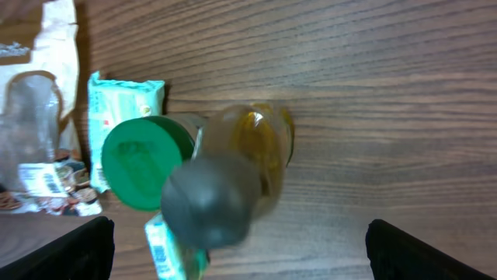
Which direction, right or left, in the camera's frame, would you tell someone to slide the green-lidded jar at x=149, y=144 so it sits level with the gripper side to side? Right
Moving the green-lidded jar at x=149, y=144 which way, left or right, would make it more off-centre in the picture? Left
